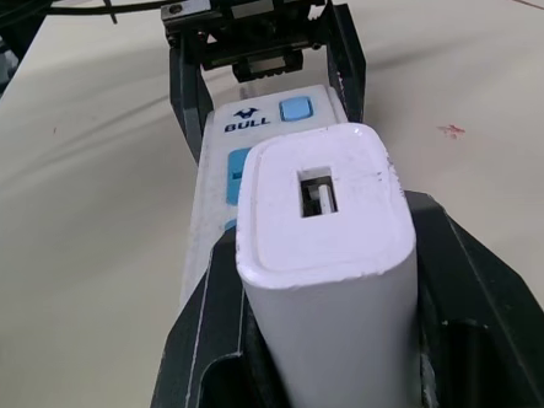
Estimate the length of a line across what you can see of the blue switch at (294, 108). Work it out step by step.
Physical size ≈ 1.2 cm
Opposite edges: (280, 112), (311, 105)
Apparent size = √((311 - 280)² + (112 - 105)²) = 32 px
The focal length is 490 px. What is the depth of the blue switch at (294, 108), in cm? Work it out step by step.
Distance from the camera = focal length × physical size / apparent size = 490 × 1.2 / 32 = 18.4 cm
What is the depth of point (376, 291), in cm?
6.0
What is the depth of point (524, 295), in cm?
6.5
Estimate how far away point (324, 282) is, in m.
0.059
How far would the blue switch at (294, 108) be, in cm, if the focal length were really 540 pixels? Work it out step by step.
Distance from the camera = focal length × physical size / apparent size = 540 × 1.2 / 32 = 20.2 cm
